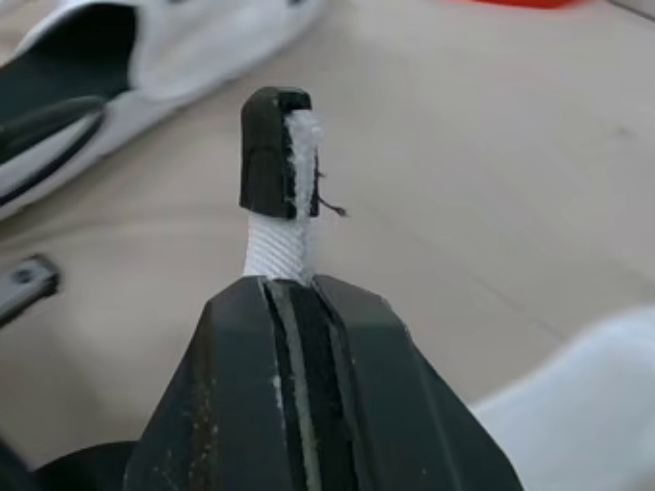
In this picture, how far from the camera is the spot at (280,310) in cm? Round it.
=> About 8 centimetres.
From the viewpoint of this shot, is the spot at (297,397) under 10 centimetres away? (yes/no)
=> Yes.
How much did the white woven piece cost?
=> Can't tell from the photo
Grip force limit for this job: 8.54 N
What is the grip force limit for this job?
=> 8.54 N
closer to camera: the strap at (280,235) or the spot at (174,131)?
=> The strap at (280,235).
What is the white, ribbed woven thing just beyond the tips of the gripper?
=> A piece of woven strap
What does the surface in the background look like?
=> It is a plain, pale beige surface.
